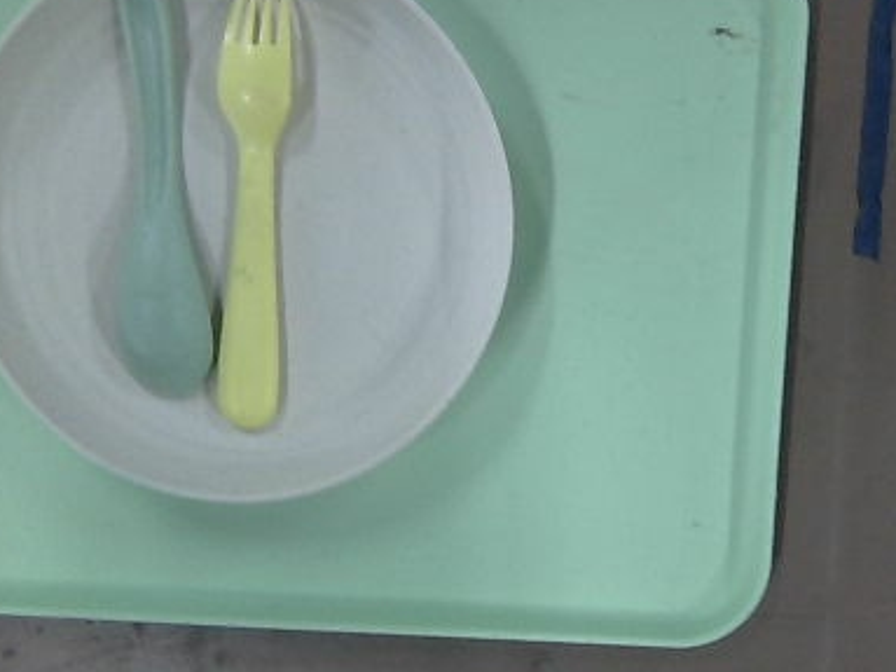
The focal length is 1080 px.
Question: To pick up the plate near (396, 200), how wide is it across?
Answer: 19.9 cm

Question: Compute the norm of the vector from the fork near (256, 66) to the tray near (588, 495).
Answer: 19.7 cm

